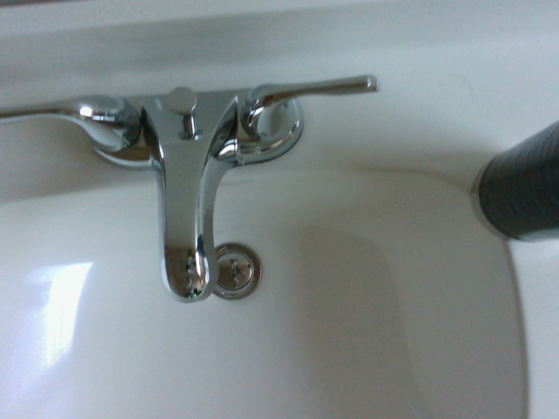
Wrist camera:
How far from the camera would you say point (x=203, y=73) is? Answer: ~15.1 in
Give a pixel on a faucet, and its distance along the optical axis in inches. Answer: (x=188, y=175), 12.0 in
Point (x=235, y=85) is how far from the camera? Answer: ~15.1 in
